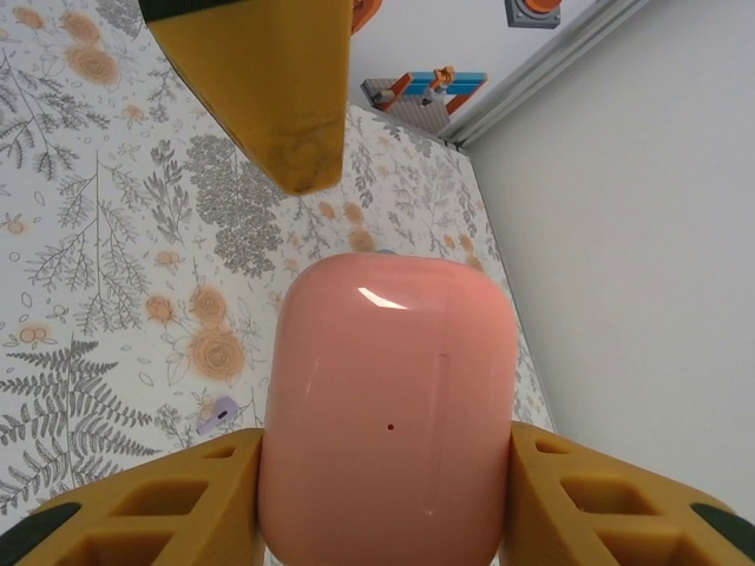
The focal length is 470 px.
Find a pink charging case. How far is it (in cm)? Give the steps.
Pixel: (392, 395)
Endpoints: (268, 404), (509, 424)
Span in the image = √((509 − 268)² + (424 − 404)²) = 242 px
Actual span ≈ 4.2 cm
Depth = focal length × actual span / span in the image = 470 × 4.2 / 242 = 8.2 cm
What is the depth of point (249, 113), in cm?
7.3
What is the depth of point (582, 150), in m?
0.71
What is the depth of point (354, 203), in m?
0.56
